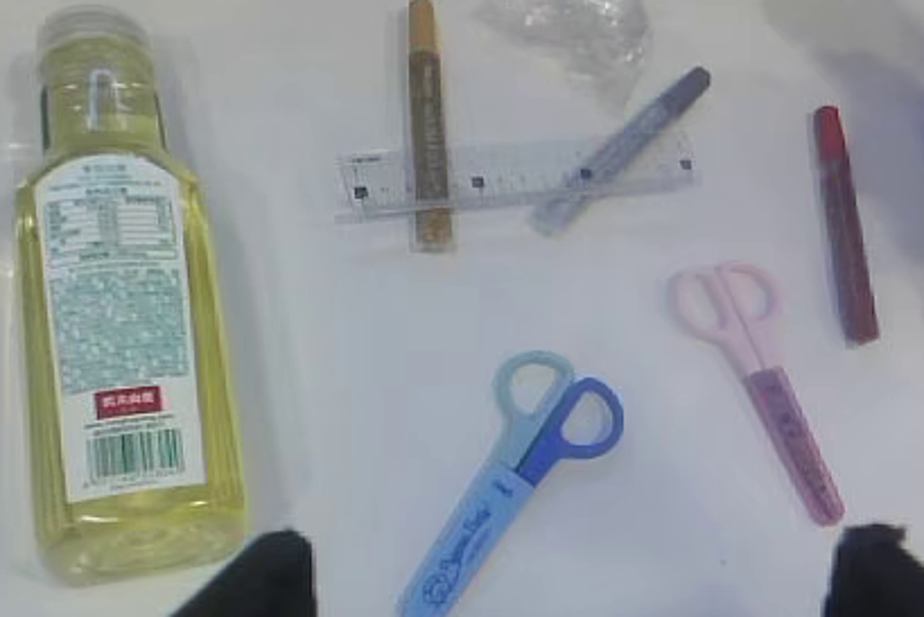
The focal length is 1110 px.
Q1. Measure longest side of the bottle seen at (132, 405). [millimetres] A rough figure will do. Tell me briefly.
A1. 201 millimeters or so.

Q2. The blue scissors seen at (534, 446) and the bottle seen at (132, 405): distance? [millimetres] A rough figure will do. Tell me briefly.
A2. About 151 millimeters apart.

Q3. Between the blue scissors and the bottle seen at (132, 405), what's closest to the camera? Tell me briefly.
A3. That's the bottle.

